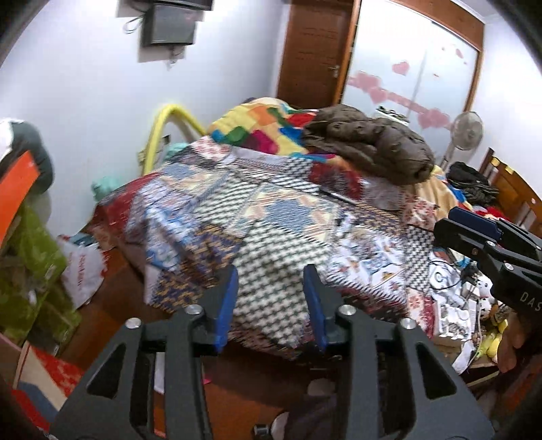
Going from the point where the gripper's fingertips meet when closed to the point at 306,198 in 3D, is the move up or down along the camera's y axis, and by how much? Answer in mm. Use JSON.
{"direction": "up", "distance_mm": 91}

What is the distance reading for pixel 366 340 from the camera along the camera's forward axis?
0.189 feet

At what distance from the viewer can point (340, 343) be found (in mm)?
62

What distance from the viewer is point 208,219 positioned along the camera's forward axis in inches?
19.55

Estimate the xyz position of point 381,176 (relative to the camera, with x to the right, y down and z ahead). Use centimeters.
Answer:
(40.3, -15.1, 67.5)

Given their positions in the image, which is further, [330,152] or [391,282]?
[330,152]

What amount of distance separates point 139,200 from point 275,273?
375 millimetres

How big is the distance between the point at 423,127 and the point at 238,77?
212.9cm

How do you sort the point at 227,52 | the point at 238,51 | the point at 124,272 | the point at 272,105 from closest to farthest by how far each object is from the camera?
the point at 124,272 → the point at 272,105 → the point at 227,52 → the point at 238,51

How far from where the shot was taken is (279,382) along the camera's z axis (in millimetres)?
587

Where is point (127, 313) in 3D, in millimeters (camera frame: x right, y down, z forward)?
(-619, 410, 668)

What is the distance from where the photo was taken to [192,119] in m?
1.403

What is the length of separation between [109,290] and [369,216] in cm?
112.2

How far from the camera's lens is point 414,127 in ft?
5.847

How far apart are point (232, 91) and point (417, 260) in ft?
6.959

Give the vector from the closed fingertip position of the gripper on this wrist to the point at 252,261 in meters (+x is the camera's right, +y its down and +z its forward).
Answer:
(-0.039, 0.057, 0.305)

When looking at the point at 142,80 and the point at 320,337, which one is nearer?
the point at 320,337

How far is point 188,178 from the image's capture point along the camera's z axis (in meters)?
0.580

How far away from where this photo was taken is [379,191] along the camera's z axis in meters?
0.674

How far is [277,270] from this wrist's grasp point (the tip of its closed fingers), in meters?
0.313

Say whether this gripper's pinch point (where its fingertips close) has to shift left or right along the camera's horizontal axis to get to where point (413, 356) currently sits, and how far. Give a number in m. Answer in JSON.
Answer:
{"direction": "right", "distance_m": 0.048}

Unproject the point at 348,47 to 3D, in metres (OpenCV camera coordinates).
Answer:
(0.810, -1.784, 1.517)

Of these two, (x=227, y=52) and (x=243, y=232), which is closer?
(x=243, y=232)

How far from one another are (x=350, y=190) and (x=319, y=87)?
247.9 centimetres

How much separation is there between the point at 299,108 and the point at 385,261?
2.871 metres

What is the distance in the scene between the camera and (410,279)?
0.500 meters

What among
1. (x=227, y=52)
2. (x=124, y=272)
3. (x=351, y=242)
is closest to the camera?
(x=351, y=242)
